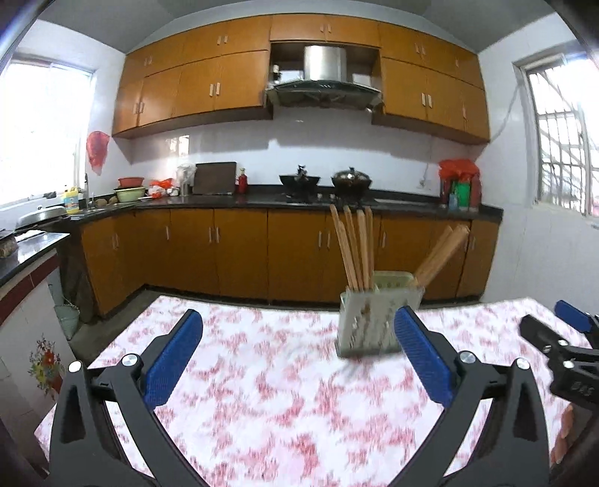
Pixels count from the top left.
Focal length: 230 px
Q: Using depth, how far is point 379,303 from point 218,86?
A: Approx. 189.6 cm.
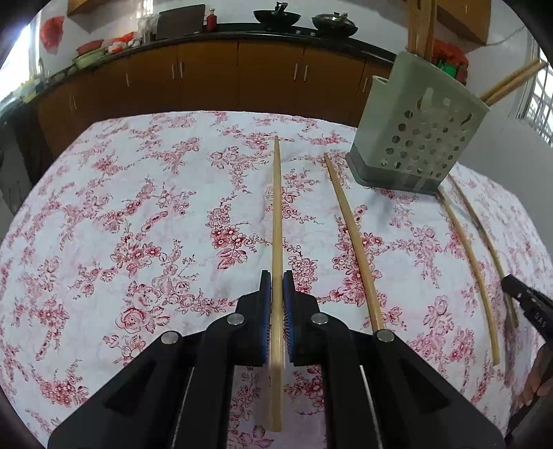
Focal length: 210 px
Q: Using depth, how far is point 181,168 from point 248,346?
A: Approx. 18.2 cm.
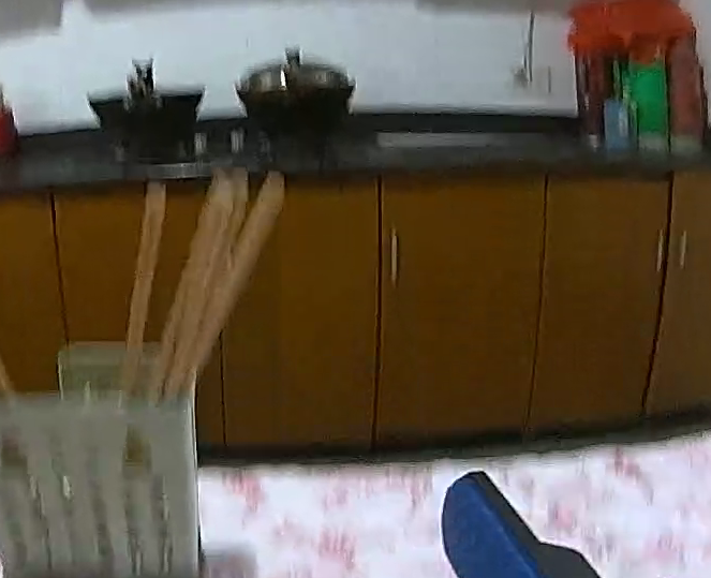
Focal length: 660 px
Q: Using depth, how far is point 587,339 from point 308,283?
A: Approx. 76.2 cm.
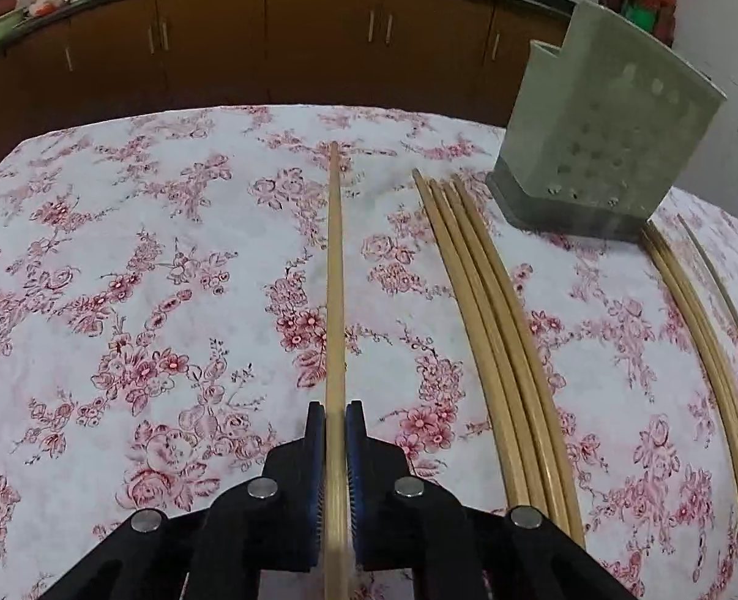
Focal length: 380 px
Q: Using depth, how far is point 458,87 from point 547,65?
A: Approx. 127.2 cm.
